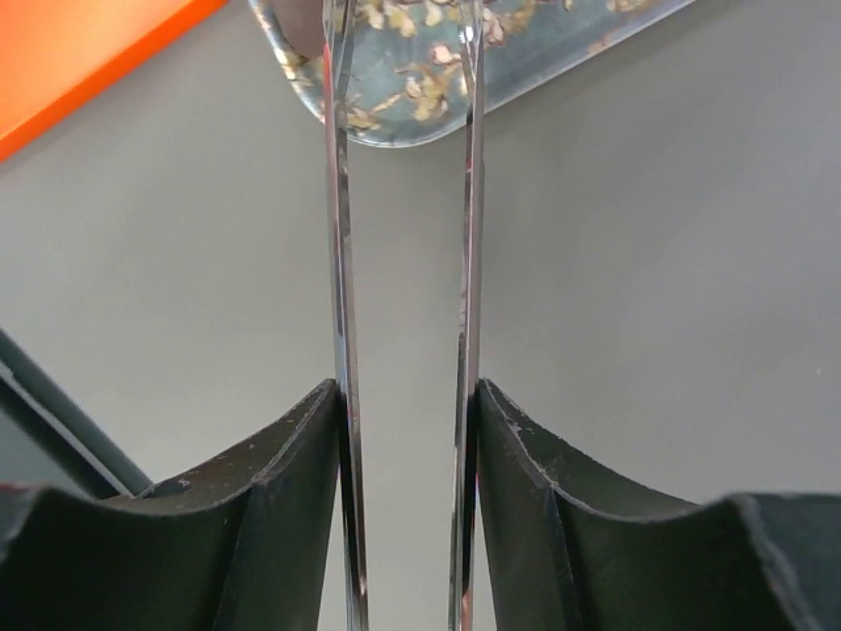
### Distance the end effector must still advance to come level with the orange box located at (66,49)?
6.2 inches.

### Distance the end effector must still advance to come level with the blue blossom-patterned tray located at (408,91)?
4.8 inches.

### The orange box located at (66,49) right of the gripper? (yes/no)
No.

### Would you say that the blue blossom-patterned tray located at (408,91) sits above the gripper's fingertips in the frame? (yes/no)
Yes.

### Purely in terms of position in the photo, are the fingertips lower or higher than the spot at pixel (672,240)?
Lower.

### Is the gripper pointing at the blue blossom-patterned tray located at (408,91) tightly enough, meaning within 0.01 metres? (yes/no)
No.

